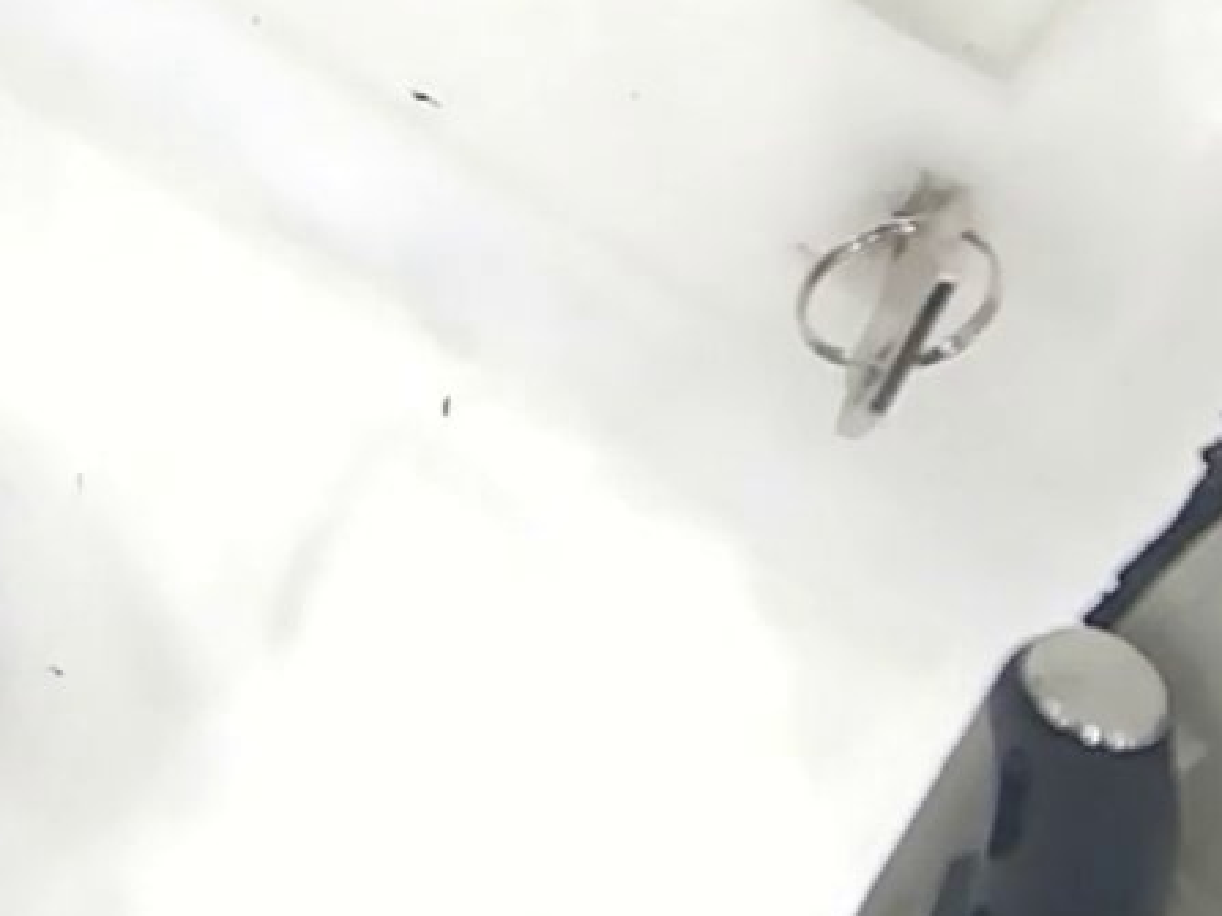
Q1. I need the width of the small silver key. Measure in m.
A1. 0.023

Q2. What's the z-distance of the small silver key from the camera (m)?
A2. 0.151

